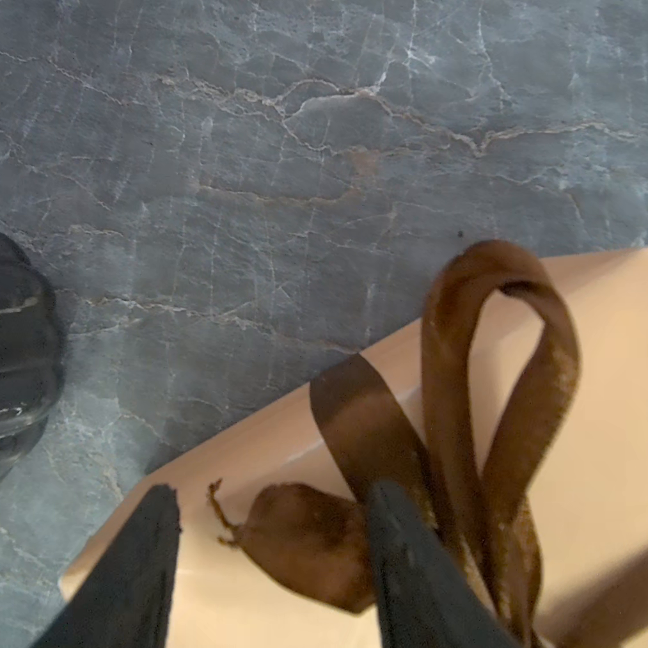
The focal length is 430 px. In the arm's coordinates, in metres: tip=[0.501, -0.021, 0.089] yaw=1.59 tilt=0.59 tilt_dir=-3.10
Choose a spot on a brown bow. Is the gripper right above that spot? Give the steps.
Brown bow: pixel (323, 547)
Where the gripper would land: (263, 501)
Gap right in the picture ≈ 0.014 m
Gap up in the picture ≈ -0.007 m
Picture right, in the arm's axes = (cos(yaw), sin(yaw)) = (cos(1.59), sin(1.59)) = (-0.019, 1.000)
Picture up, in the arm's axes = (-sin(yaw), cos(yaw)) = (-1.000, -0.019)
Move = gap right × picture right + gap up × picture up = 0.014 × (-0.019, 1.000) + (-0.007) × (-1.000, -0.019) = (0.007, 0.014) m
Goal = tip + move = (0.501, -0.021) + (0.007, 0.014) = (0.508, -0.007) m
Distance to move = √(0.007² + 0.014²) = 0.016 m
Lined up (within 0.02 m)? 0.016 < 0.02, so yes
